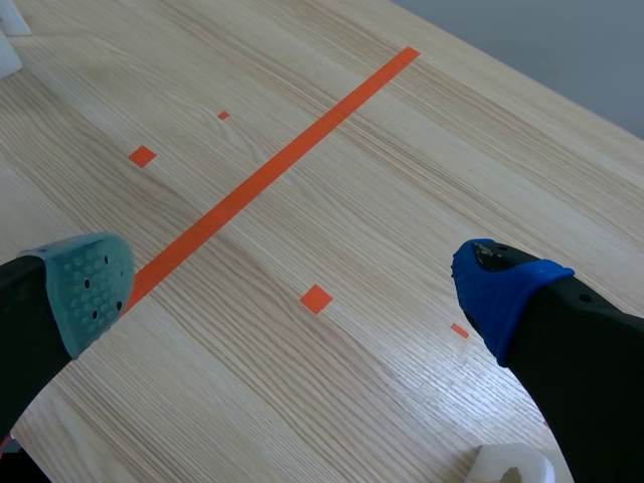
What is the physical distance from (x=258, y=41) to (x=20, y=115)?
0.257 m

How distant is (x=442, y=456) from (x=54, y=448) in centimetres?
26.5

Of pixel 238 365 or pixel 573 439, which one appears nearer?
pixel 573 439

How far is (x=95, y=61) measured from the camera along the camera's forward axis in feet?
1.374

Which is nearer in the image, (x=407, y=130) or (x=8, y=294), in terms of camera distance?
(x=8, y=294)

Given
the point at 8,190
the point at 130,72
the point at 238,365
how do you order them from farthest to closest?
the point at 130,72 → the point at 8,190 → the point at 238,365

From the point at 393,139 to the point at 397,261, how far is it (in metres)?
0.139

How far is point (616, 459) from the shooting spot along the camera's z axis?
0.066 meters

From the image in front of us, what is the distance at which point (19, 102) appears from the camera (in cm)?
38.5

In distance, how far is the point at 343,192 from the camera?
374 millimetres

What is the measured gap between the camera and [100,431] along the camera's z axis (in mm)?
266

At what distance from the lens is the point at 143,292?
1.027ft

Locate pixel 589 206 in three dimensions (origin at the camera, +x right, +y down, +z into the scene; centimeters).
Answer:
(26.3, -3.3, 39.3)

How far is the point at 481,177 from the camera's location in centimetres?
39.8

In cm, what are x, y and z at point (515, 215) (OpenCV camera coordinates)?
(18.2, -2.3, 38.0)

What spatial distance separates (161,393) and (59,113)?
0.971ft

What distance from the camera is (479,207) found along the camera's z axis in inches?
14.98

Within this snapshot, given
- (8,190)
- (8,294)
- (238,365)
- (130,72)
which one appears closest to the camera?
(8,294)

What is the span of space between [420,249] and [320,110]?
7.25 inches

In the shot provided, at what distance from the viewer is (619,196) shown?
0.403 m

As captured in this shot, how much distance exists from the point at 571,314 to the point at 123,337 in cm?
30.5

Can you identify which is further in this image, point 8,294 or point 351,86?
point 351,86

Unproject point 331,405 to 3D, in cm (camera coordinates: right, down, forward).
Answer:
(0.2, 12.2, 28.9)
